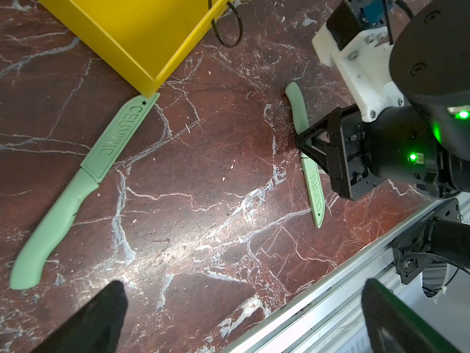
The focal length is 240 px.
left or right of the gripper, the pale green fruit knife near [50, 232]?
Left.
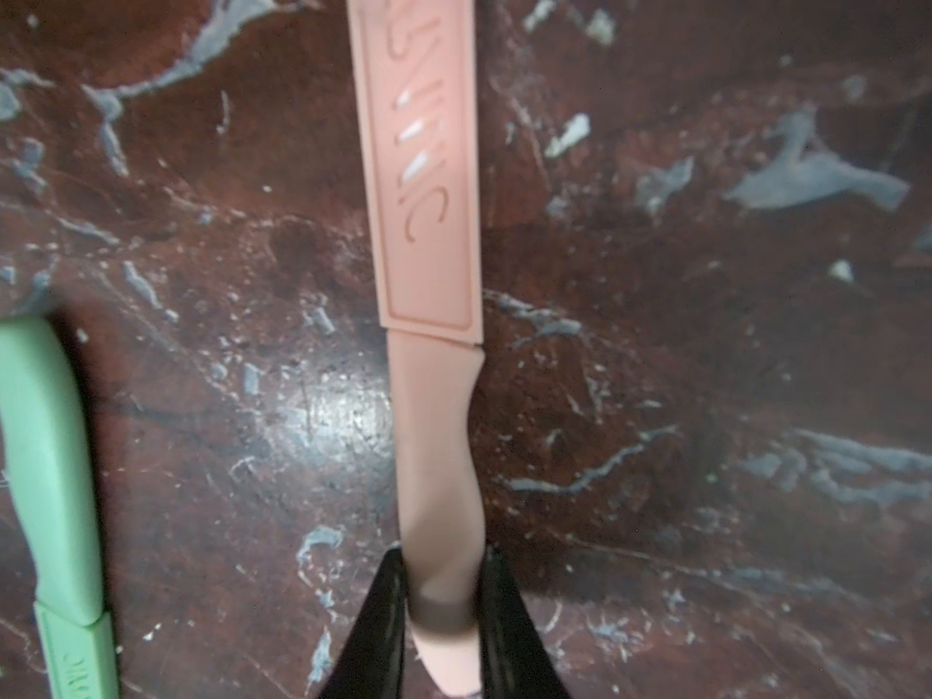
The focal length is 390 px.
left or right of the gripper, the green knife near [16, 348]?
Left.
